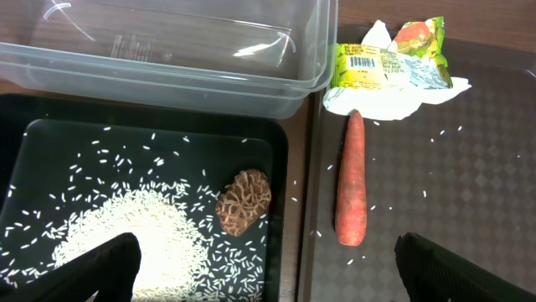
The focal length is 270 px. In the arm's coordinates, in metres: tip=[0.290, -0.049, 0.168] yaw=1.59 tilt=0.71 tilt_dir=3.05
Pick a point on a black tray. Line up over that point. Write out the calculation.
Black tray: at (59, 138)
Where the gripper would land: (250, 229)
Offset right in the image ≈ -0.192 m
Offset up in the image ≈ 0.084 m
Image right, in the arm's axes = (cos(yaw), sin(yaw)) = (cos(1.59), sin(1.59)) = (-0.019, 1.000)
Image up, in the arm's axes = (-sin(yaw), cos(yaw)) = (-1.000, -0.019)
Move = offset right · image right + offset up · image up = -0.192 · (-0.019, 1.000) + 0.084 · (-1.000, -0.019) = (-0.080, -0.194) m
Target = tip + move = (0.290, -0.049) + (-0.080, -0.194) = (0.210, -0.243) m
Length of the move = √((-0.080)² + (-0.194)²) = 0.210 m
Already lined up (within 0.02 m)? 0.210 ≥ 0.02, so no
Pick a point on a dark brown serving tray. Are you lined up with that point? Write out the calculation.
Dark brown serving tray: at (471, 169)
Where the gripper would land: (250, 229)
Offset right in the image ≈ 0.240 m
Offset up in the image ≈ 0.065 m
Image right, in the arm's axes = (cos(yaw), sin(yaw)) = (cos(1.59), sin(1.59)) = (-0.019, 1.000)
Image up, in the arm's axes = (-sin(yaw), cos(yaw)) = (-1.000, -0.019)
Move = offset right · image right + offset up · image up = 0.240 · (-0.019, 1.000) + 0.065 · (-1.000, -0.019) = (-0.070, 0.239) m
Target = tip + move = (0.290, -0.049) + (-0.070, 0.239) = (0.220, 0.190) m
Length of the move = √((-0.070)² + 0.239²) = 0.249 m
Lined up (within 0.02 m)? 0.249 ≥ 0.02, so no
